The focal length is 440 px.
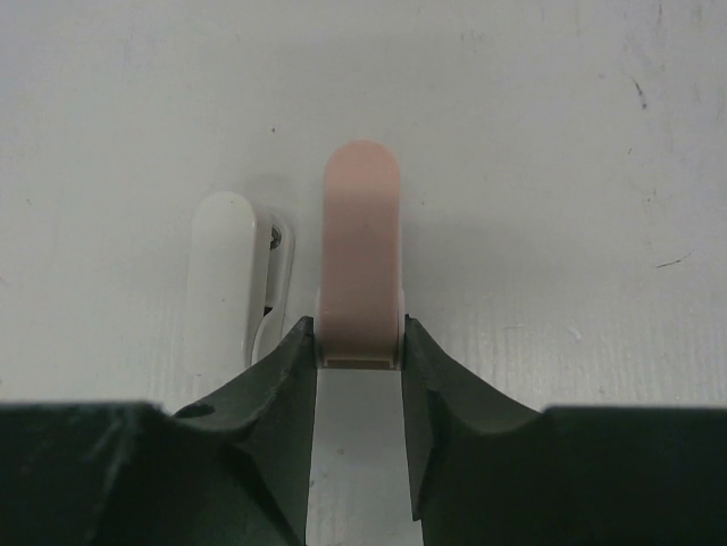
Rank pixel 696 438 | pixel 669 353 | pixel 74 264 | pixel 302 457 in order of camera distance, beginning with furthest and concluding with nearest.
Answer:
pixel 74 264, pixel 669 353, pixel 302 457, pixel 696 438

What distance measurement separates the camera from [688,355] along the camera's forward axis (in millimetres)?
163

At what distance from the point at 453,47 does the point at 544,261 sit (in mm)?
97

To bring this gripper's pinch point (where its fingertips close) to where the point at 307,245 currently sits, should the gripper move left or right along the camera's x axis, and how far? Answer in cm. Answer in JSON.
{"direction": "left", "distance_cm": 2.2}

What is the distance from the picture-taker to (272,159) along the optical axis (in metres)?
0.18

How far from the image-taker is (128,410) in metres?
0.04

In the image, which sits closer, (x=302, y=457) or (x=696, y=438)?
(x=696, y=438)

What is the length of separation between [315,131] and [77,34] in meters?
0.12

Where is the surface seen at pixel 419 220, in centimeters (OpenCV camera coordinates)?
(2.2, -2.2, 17.6)

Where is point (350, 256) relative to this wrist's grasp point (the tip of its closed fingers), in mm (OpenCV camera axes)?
(-3, -23, -23)

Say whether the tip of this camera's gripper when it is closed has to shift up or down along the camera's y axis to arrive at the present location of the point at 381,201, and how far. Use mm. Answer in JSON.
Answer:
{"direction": "up", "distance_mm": 39}

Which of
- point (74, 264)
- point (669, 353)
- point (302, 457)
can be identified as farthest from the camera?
point (74, 264)

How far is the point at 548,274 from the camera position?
170mm

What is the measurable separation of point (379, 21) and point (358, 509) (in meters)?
0.20

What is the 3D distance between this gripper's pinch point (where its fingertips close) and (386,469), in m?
0.06

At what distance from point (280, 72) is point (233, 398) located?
0.15m

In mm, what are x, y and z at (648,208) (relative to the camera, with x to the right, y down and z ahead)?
(110, -26, 170)

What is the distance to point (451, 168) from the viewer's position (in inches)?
7.00

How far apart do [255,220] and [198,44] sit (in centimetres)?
10.6

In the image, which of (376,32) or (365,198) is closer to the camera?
(365,198)

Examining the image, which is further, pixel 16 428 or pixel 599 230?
pixel 599 230

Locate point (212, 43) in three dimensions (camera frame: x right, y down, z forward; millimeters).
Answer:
(-67, -102, 192)

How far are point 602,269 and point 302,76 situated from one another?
0.475 feet

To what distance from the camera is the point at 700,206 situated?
0.554 feet

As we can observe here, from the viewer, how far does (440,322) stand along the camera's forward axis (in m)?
0.17

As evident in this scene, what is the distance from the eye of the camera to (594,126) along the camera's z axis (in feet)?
0.58

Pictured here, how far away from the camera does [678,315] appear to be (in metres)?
0.17
